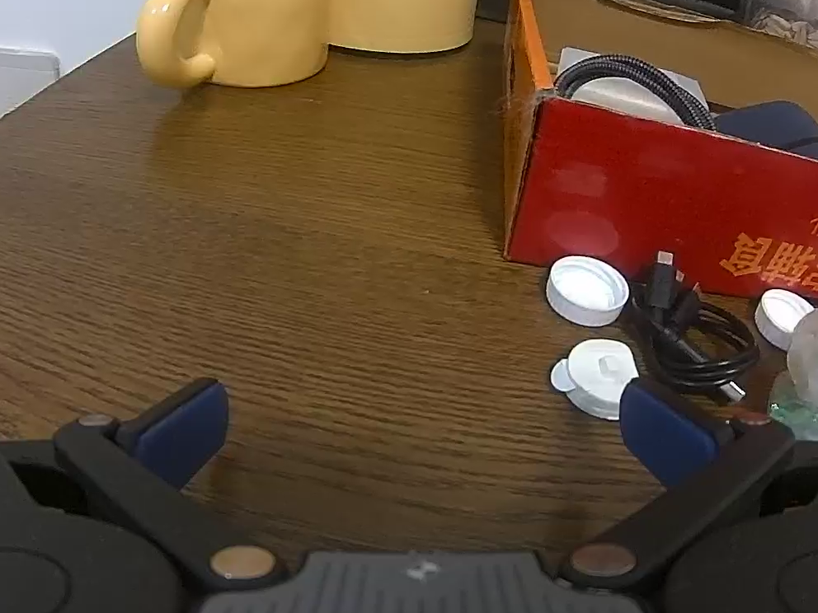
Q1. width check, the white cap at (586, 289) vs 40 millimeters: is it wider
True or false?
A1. false

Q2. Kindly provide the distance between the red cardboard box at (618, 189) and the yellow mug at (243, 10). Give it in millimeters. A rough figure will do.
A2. 220

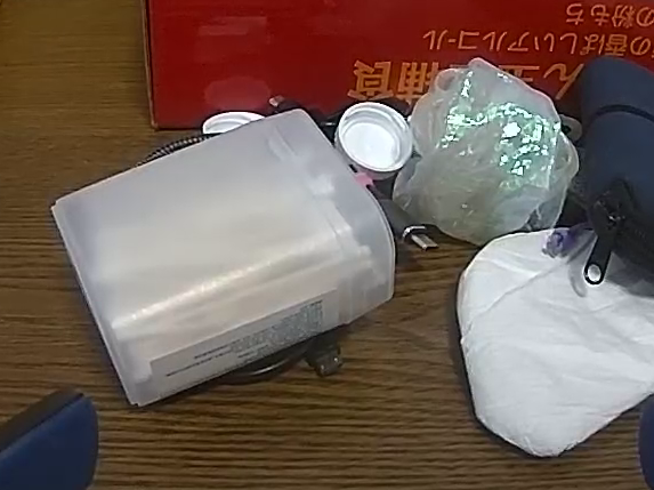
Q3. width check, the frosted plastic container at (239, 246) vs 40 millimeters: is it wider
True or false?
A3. true

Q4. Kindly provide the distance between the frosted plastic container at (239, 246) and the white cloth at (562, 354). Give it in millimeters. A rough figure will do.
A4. 100

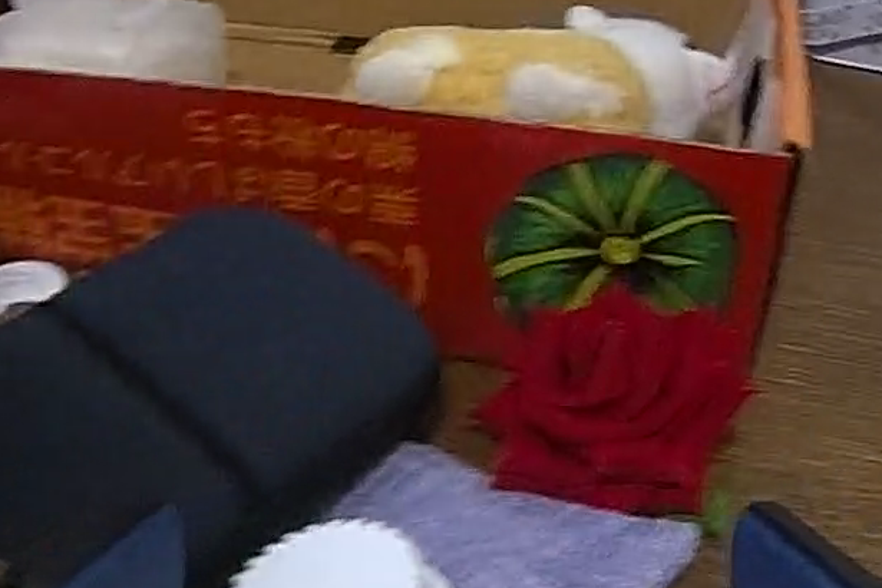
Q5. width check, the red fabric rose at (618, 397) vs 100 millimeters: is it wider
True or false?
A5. false

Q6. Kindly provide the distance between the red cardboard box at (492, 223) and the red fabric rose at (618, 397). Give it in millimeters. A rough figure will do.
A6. 55

